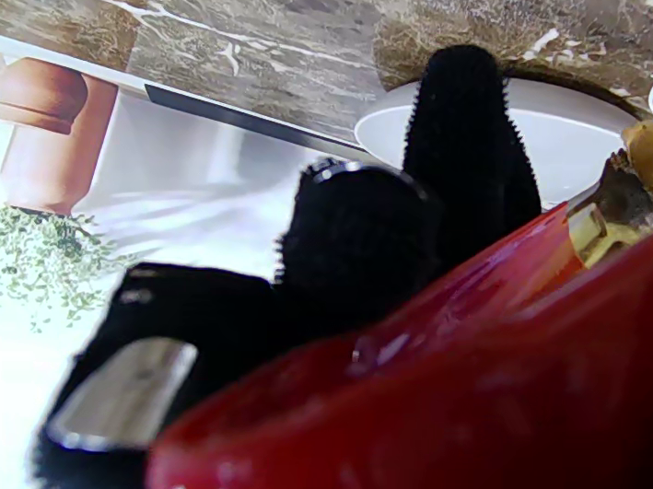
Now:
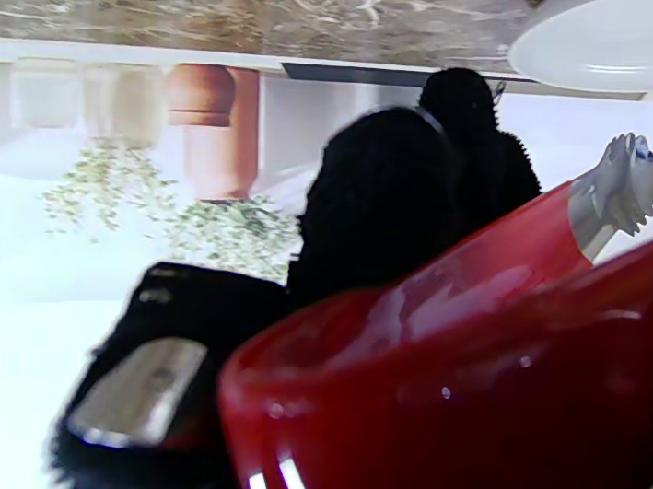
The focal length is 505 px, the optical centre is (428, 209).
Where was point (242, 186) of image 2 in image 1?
[65, 200]
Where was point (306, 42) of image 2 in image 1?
[166, 71]
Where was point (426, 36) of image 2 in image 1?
[288, 96]
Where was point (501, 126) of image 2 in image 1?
hidden
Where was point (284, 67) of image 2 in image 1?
[146, 89]
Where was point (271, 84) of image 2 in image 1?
[127, 102]
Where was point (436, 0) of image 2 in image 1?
[294, 66]
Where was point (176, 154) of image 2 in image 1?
out of view
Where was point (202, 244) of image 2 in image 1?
out of view
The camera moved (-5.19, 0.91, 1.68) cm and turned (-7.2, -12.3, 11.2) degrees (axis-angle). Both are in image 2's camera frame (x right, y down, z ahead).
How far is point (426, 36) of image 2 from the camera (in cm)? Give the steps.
In image 1: (288, 96)
Lens distortion: small
Corrected for the turn = (288, 96) rotated by (7.2, 12.3, -11.2) degrees = (372, 52)
Parallax in x = 372 - 426 = -54 px
Pixels from centre = 372 - 428 = -56 px
Depth = (focal length · move right - pixels from centre · move ahead) / parallax = (505 · (-5.19) - (-56) · 1.68) / (-54) = (-2620.95 - (-94.08)) / (-54) = -2526.87 / (-54) = 46.8 cm
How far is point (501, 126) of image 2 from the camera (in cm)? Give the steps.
In image 1: hidden, so can't triangulate
Depth by eye ≈ 69.2 cm
